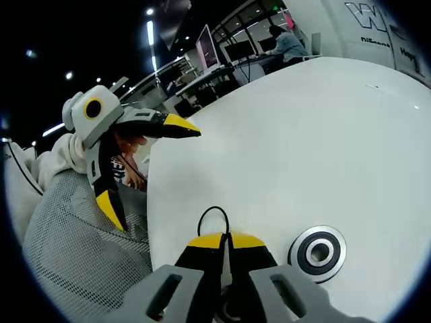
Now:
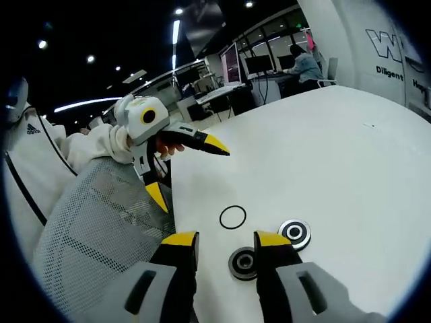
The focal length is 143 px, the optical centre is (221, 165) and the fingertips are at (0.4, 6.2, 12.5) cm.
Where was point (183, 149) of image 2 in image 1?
[146, 141]
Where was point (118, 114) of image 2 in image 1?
[64, 116]
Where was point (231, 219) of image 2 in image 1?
[211, 228]
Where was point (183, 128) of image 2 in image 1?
[140, 115]
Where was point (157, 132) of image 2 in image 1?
[110, 127]
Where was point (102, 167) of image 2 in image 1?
[66, 181]
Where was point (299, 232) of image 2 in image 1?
[328, 252]
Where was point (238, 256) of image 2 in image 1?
[225, 303]
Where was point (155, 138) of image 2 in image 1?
[114, 136]
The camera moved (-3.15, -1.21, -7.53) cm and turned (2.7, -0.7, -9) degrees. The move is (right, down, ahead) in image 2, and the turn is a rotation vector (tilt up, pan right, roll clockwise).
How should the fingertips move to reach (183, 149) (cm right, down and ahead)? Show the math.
Same point in image 1: (146, 141)
Lens distortion: too large to triangulate
Depth by eye ≈ 28.3 cm
Right of the camera ≈ -7.8 cm
Down from the camera ≈ -3.3 cm
Offset = (right, down, depth) − fingertips = (-7.8, -3.3, 28.3) − (0.4, 6.2, 12.5) = (-8.2, -9.5, 15.8) cm
Between the fingers? no
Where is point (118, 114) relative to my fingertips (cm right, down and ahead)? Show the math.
Same point in image 1: (64, 116)
Lens distortion: too large to triangulate
Depth by eye ≈ 16.9 cm
Right of the camera ≈ -16.2 cm
Down from the camera ≈ -7.9 cm
Offset = (right, down, depth) − fingertips = (-16.2, -7.9, 16.9) − (0.4, 6.2, 12.5) = (-16.6, -14.1, 4.4) cm
Between the fingers? no
